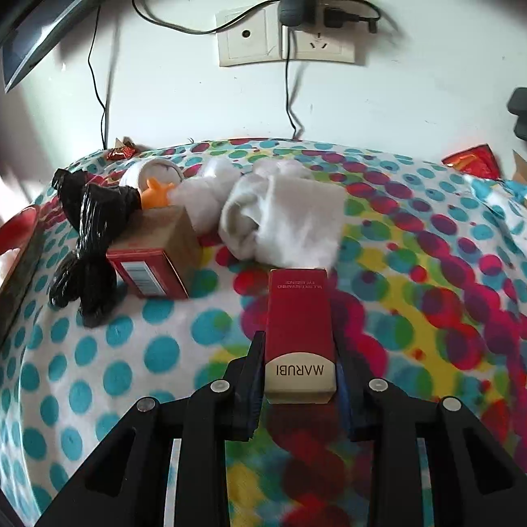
the brown-red box at (299,343) grip opening:
28 millimetres
nearer to lens (the brown-red box at (299,343) / the orange toy at (155,196)):
The brown-red box
distance from the brown-red box at (299,343) to the orange toy at (155,196):
144 millimetres
